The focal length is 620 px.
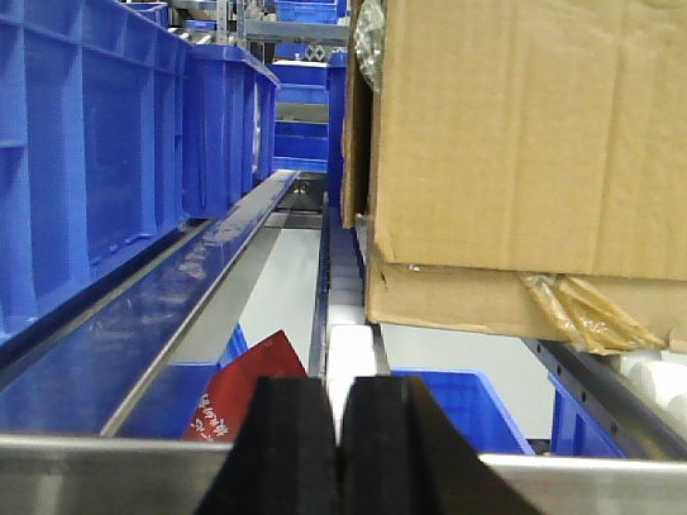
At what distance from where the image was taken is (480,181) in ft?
0.98

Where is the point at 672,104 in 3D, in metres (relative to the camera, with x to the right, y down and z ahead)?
(0.147, -0.069, 0.284)

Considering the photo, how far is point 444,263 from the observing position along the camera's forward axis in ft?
1.01

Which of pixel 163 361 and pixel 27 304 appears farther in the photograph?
pixel 27 304

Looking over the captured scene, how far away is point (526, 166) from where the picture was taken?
0.29 m

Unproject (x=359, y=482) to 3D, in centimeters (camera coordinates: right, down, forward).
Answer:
(0.2, 3.0, 8.4)

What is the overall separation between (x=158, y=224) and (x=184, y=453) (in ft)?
1.20

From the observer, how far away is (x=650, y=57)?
28.2 centimetres

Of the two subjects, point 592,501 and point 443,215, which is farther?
point 443,215

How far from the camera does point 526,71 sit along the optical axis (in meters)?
0.29

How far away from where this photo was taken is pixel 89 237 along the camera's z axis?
0.36 m

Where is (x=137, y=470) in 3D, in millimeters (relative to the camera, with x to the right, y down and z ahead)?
(-48, 50, 147)

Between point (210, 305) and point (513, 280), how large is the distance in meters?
0.15

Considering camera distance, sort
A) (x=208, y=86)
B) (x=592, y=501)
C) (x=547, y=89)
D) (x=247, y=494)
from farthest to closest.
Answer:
(x=208, y=86), (x=547, y=89), (x=592, y=501), (x=247, y=494)

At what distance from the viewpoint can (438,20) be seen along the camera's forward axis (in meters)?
0.29

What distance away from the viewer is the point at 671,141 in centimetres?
28.7

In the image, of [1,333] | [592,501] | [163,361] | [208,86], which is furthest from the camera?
[208,86]

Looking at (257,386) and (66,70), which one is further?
(66,70)

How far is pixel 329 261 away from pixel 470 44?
0.23 metres

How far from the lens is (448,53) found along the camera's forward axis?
290 millimetres

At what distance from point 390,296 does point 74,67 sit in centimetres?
19.7

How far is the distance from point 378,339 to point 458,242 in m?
0.07

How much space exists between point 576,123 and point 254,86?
1.652 ft
